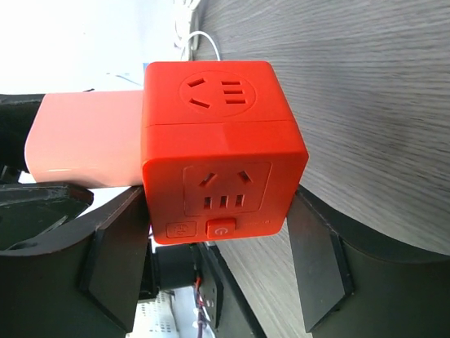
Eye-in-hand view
### will need to grip the orange-red cube socket, how wide is it
Round it.
I'd say 0.05 meters.

### The orange-red cube socket — depth? Round it.
It's roughly 0.11 meters from the lens.

